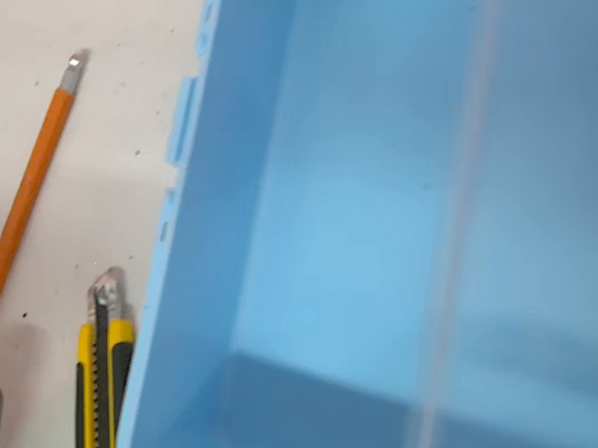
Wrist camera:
> What's the camera depth reading for the spot at pixel column 164, row 437? [centimeters] Answer in JSON.
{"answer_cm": 22.3}
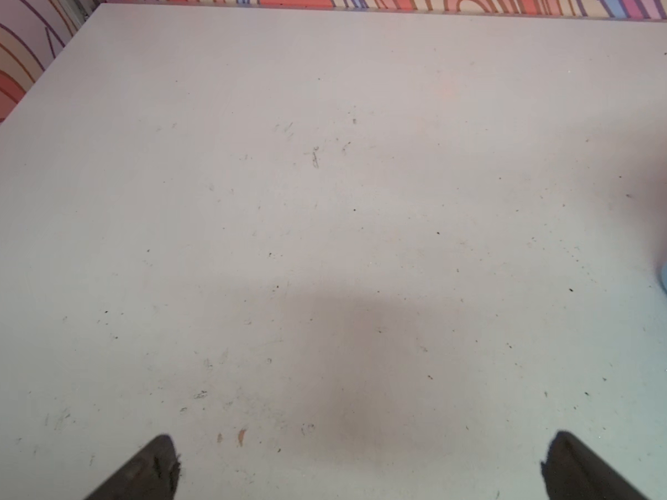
> What's the camera depth reading for the spot at pixel column 85, row 144? [centimeters] Answer in JSON.
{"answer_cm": 34.9}
